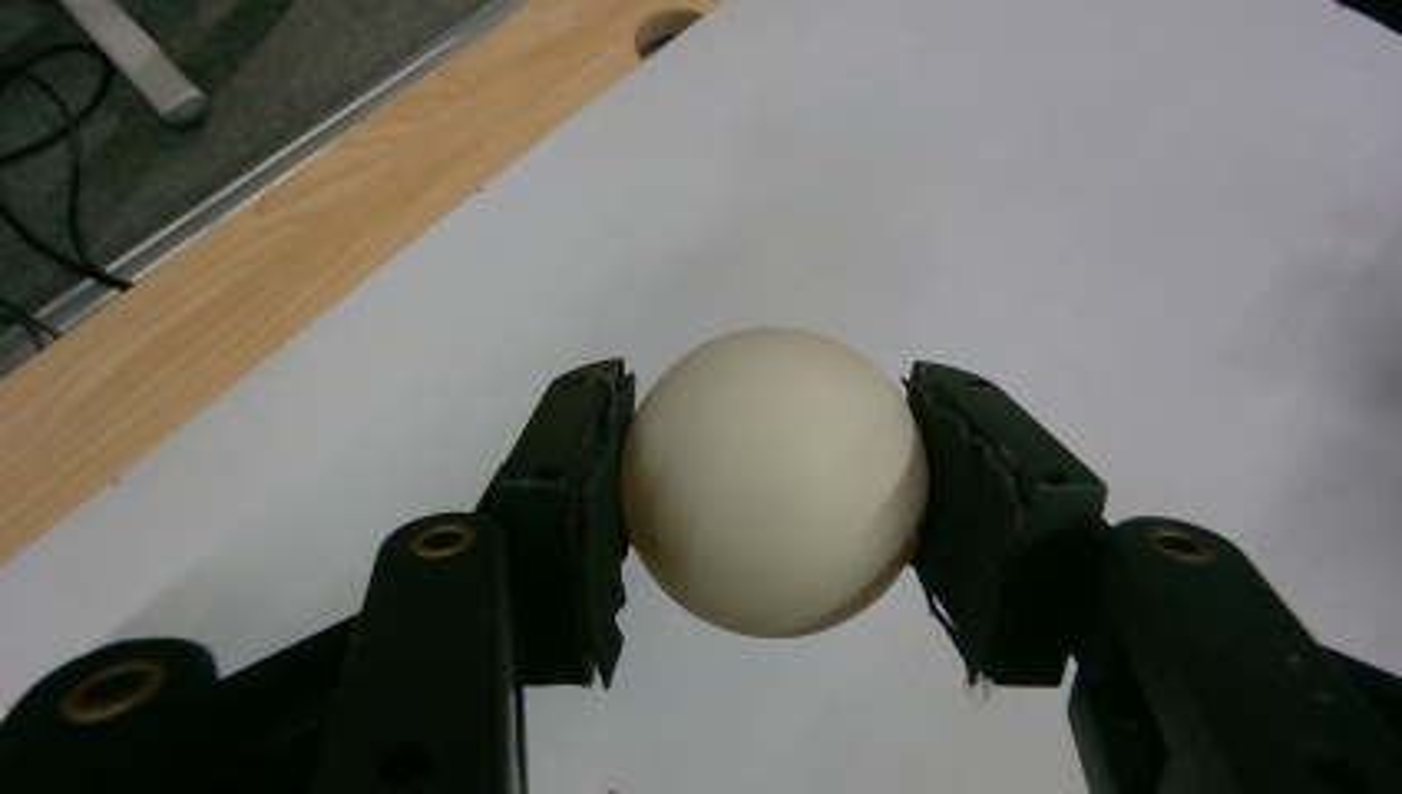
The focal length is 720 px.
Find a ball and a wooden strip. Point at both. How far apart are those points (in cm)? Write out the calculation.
Ball: at (772, 487), depth ≈ 8.5 cm
Wooden strip: at (143, 365), depth ≈ 33.9 cm
Offset in the image plane ≈ 27.5 cm
Depth offset = 33.9 − 8.5 = 25.4 cm
Total distance = √(offset in the image plane² + depth offset²) = √(27.5² + 25.4²) = 37.4 cm
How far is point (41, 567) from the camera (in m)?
0.28
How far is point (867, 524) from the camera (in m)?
0.09
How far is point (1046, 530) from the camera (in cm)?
7.3
